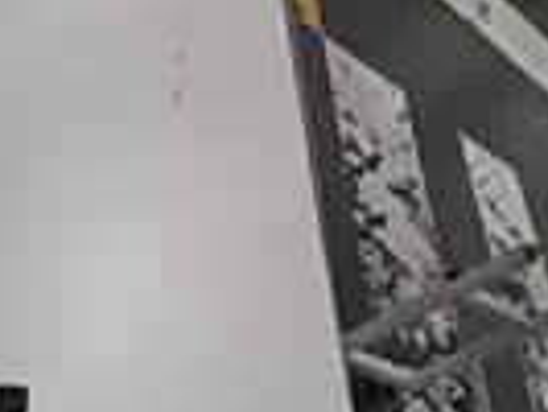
depth reading for point (364,10) ... 295 cm.
depth reading for point (372,368) ... 191 cm.
depth reading for point (517,389) ... 251 cm.
depth reading for point (438,344) ... 232 cm.
depth reading for point (492,241) ... 284 cm.
depth reading for point (467,319) ... 253 cm.
true distance point (372,368) to point (467,319) ... 71 cm.
